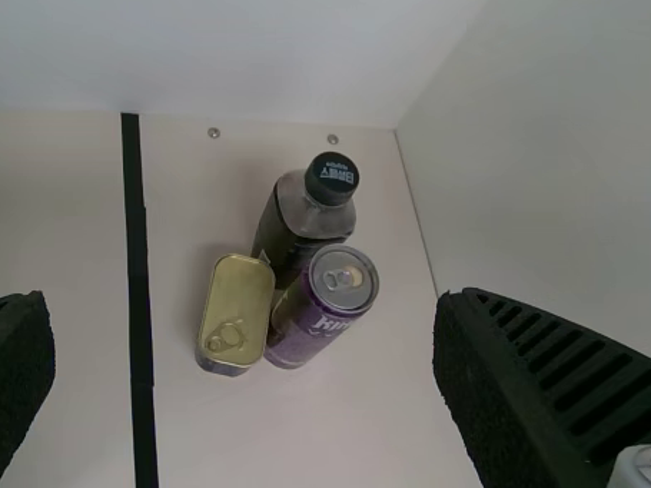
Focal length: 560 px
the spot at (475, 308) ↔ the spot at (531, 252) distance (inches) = 16.7
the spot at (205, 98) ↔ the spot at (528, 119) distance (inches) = 12.6
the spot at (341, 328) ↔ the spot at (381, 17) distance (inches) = 12.1
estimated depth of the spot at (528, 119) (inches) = 19.7
